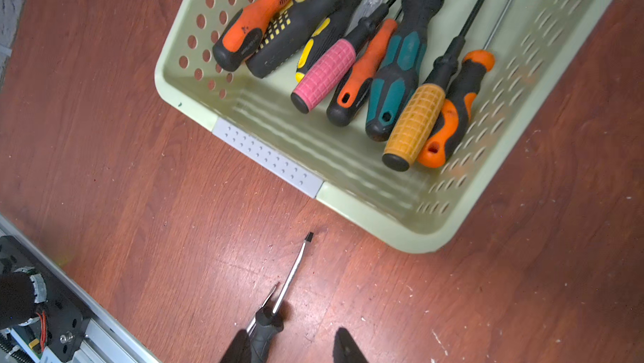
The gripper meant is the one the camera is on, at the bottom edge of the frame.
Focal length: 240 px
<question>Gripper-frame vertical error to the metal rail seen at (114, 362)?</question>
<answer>down by 0.192 m</answer>
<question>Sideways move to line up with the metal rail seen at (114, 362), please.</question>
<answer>left by 0.220 m</answer>
